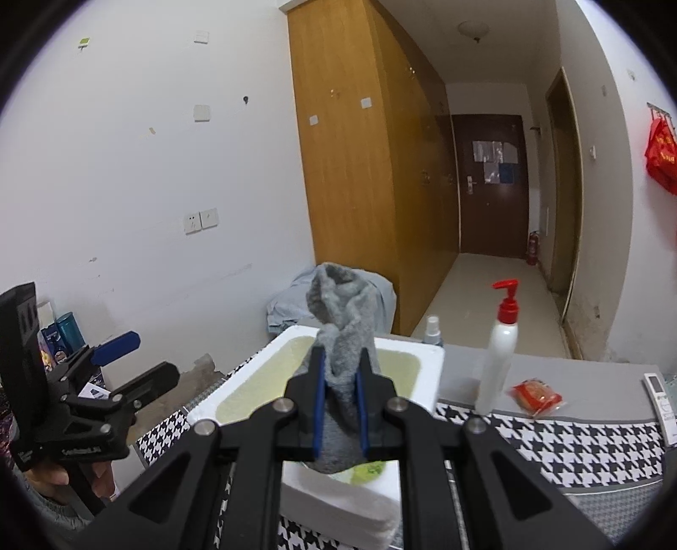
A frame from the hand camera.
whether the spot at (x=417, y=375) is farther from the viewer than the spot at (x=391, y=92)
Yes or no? no
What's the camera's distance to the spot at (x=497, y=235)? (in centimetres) ~312.9 cm
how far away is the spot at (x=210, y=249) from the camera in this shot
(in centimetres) ~109.6 cm
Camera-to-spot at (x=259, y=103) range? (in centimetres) ~113.7 cm
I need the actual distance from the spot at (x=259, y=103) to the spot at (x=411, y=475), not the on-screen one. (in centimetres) ~160.2 cm
